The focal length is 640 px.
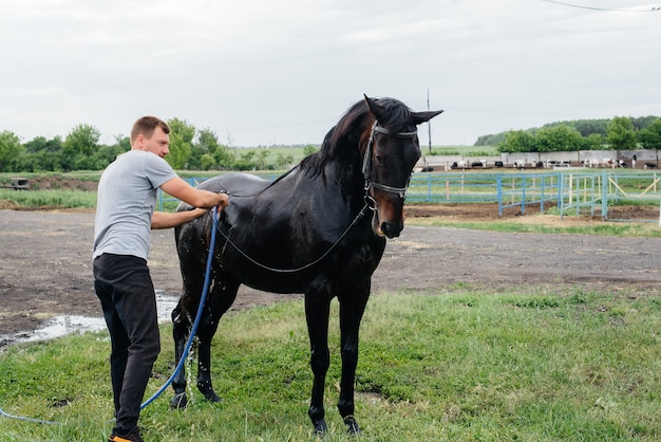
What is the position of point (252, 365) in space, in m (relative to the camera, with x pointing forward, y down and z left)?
(5.86, 1.33, 0.71)

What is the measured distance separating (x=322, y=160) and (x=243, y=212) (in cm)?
86

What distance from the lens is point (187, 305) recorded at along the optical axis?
5.29 metres

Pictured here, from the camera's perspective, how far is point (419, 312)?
757 centimetres

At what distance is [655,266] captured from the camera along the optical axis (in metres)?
11.5

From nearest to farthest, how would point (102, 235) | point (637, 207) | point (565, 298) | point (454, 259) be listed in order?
point (102, 235)
point (565, 298)
point (454, 259)
point (637, 207)

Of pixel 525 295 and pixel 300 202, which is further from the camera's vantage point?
pixel 525 295

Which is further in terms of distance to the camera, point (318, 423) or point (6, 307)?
point (6, 307)

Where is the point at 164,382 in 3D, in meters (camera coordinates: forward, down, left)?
(5.43, 1.37, 1.42)

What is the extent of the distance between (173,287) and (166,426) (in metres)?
6.25

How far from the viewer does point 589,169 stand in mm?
46469

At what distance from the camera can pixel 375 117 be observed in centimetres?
393

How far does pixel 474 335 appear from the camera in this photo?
21.3ft

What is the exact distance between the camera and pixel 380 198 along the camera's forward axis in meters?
3.75

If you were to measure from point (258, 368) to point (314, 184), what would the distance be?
218 centimetres

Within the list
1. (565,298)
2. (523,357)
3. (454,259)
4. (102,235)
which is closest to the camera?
(102,235)

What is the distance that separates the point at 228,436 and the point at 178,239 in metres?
1.98

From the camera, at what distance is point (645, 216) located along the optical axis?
21.9 metres

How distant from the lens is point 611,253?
13.4m

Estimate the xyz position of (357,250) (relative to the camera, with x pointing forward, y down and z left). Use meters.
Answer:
(4.05, 0.18, -0.17)

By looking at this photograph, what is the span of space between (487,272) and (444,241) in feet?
15.1

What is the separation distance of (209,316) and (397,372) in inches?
66.6
